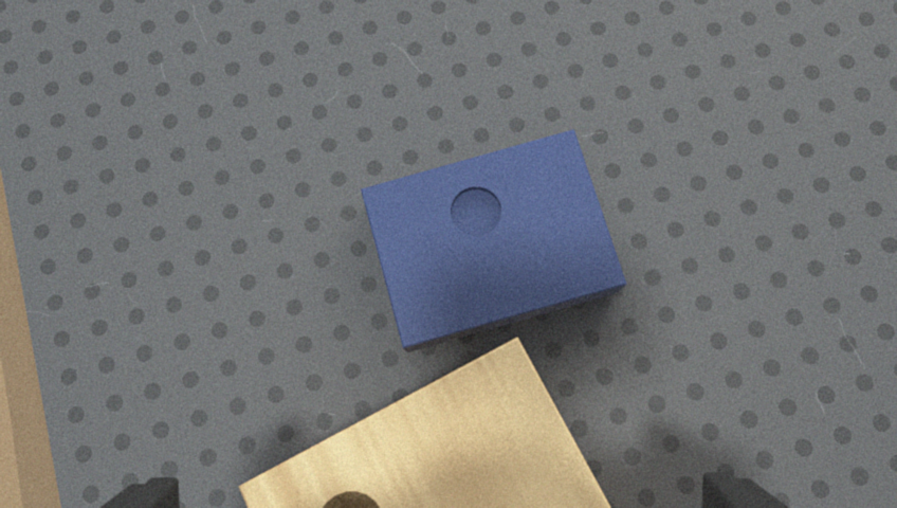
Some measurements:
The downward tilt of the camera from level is 77 deg.
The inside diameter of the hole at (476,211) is 17 mm.
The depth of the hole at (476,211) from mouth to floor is 4 mm.
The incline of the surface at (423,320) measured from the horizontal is 0 deg.
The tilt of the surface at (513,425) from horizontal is 0 deg.
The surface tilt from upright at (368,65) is 90 deg.
